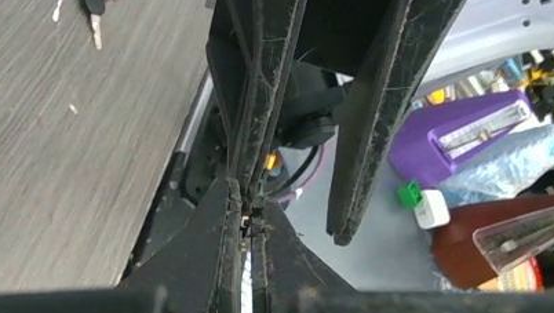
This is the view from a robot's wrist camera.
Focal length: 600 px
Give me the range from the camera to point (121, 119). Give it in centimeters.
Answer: Close to 50.0 centimeters.
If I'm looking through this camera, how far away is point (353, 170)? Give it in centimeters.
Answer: The depth is 15.5 centimeters.
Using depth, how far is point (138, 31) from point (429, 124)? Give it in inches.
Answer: That's roughly 19.3 inches.
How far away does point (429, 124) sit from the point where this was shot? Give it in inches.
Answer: It's 34.9 inches away.
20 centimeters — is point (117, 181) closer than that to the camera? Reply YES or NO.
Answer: NO.
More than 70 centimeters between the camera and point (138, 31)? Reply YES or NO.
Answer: NO.
